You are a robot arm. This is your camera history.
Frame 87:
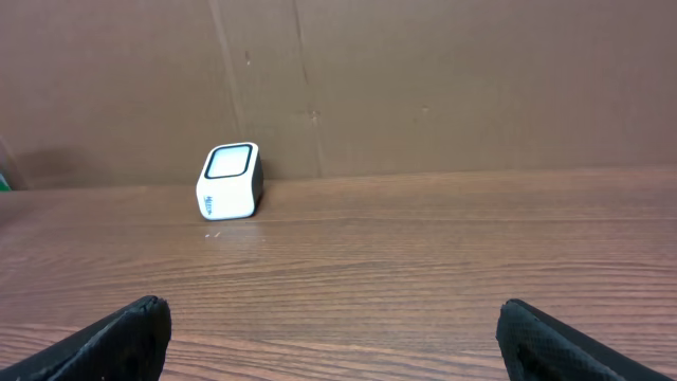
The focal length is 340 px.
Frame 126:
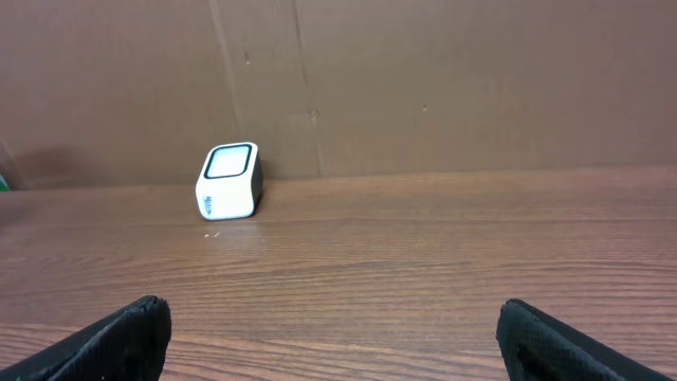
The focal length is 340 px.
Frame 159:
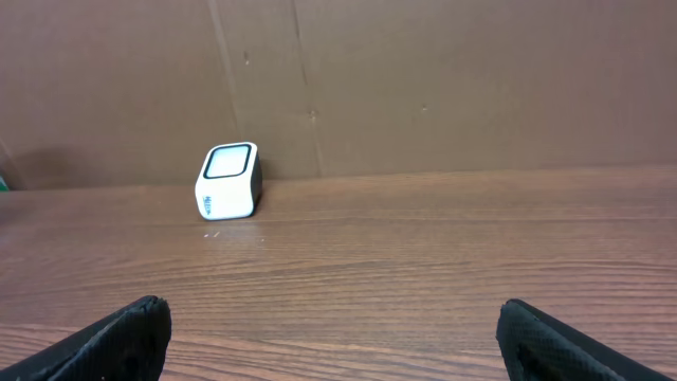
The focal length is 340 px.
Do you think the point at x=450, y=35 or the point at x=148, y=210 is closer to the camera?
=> point at x=450, y=35
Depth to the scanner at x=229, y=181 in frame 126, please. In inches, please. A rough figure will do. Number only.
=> 21
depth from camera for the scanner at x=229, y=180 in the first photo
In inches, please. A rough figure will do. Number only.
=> 21
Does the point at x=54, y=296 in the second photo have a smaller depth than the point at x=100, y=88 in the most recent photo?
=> Yes
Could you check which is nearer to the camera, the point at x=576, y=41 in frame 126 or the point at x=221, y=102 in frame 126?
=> point at x=576, y=41 in frame 126
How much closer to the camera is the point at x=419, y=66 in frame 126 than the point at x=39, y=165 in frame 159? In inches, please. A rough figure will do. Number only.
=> 10
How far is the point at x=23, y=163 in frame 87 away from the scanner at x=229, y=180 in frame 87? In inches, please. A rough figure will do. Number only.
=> 26
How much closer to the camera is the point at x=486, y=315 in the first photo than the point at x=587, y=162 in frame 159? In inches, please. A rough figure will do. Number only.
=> 9
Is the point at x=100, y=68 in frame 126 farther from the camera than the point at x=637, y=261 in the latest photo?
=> Yes
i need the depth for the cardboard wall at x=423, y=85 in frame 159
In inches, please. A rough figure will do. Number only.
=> 22
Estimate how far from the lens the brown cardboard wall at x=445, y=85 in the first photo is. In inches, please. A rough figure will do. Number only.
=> 21
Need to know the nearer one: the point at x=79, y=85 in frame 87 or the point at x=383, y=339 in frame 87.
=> point at x=383, y=339 in frame 87
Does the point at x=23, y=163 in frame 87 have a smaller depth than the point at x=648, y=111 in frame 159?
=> No
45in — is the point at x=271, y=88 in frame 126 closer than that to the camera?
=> Yes
